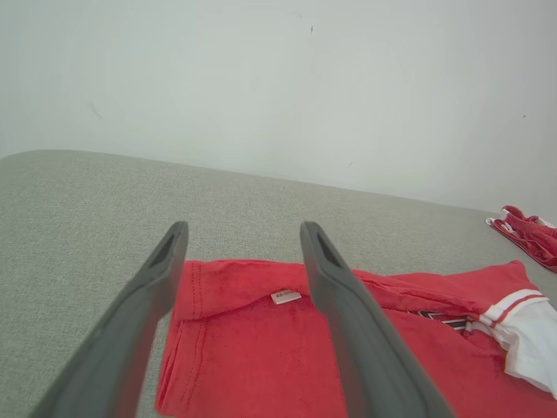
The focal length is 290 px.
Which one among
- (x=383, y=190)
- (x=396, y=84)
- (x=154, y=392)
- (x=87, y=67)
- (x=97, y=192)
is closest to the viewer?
(x=154, y=392)

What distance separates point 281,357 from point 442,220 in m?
0.41

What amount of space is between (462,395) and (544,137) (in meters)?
0.81

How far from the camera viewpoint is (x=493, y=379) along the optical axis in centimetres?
24.3

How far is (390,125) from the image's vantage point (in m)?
0.65

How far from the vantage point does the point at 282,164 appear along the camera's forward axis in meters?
0.65

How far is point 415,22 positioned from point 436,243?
42.6 centimetres

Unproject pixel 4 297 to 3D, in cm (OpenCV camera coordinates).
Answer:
(-20.6, 6.8, 18.3)

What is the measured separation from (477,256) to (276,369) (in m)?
0.35

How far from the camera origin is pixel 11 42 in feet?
1.39

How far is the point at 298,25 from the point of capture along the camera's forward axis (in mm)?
509

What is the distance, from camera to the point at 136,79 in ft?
1.64

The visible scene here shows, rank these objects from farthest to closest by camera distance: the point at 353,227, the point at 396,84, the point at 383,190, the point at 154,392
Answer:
the point at 383,190 → the point at 396,84 → the point at 353,227 → the point at 154,392

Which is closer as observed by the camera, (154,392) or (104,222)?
(154,392)

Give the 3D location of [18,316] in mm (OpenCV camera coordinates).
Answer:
(-186, 78, 176)

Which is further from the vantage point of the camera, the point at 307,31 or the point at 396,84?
the point at 396,84

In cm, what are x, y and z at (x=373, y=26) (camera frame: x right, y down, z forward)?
(17.7, -34.2, 53.7)

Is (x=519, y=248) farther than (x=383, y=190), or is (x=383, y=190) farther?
(x=383, y=190)

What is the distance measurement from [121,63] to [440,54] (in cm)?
62.7

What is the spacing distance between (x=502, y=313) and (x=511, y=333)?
1.6 cm

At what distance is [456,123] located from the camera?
2.240 ft

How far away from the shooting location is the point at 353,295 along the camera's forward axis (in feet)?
0.25

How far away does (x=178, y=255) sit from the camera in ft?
0.29
